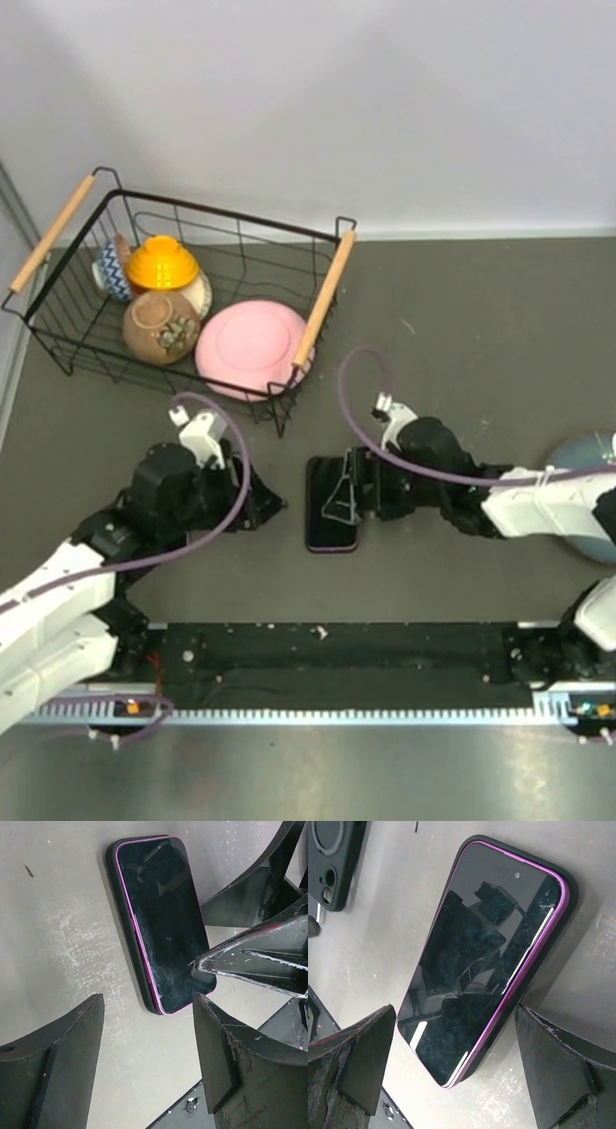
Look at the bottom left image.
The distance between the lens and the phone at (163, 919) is 23 centimeters.
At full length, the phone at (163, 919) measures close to 15 centimeters.
